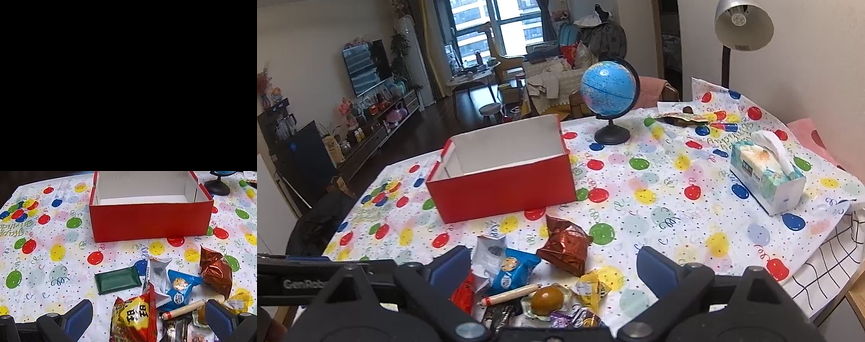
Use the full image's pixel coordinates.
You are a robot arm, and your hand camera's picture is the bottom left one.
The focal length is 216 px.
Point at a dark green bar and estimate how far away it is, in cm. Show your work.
Location: (117, 280)
Edges: (97, 285), (139, 275)
Size in pixels = sqrt((139 - 97)**2 + (285 - 275)**2) = 43 px
Real size ~ 8.6 cm
Distance = focal length * real size / size in pixels = 216 * 8.6 / 43 = 43.2 cm
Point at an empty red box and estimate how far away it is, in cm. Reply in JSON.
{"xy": [151, 216], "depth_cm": 46.5}
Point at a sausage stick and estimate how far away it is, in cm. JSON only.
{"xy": [187, 310], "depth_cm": 35.1}
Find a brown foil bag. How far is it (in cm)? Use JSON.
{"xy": [216, 267], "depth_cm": 39.3}
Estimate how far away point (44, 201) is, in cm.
63.9
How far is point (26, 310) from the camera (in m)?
0.363
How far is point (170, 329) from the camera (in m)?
0.328
